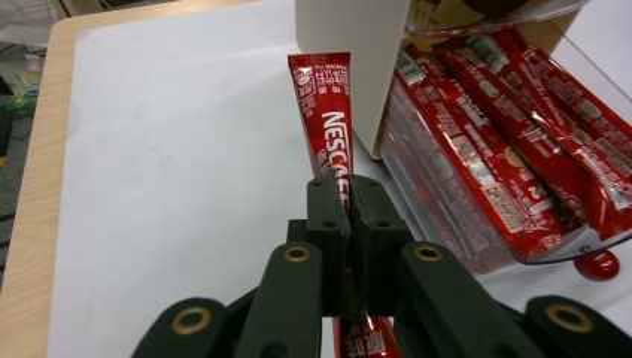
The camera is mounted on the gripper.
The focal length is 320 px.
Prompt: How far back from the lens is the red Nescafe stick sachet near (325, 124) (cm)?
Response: 12.8cm.

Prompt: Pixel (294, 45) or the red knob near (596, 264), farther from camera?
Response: Pixel (294, 45).

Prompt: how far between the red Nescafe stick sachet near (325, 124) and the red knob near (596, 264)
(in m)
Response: 0.149m.

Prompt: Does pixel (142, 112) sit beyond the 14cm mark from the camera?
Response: Yes.

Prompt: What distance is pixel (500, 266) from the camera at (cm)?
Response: 14.7cm.

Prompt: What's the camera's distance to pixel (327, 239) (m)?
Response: 0.077m.

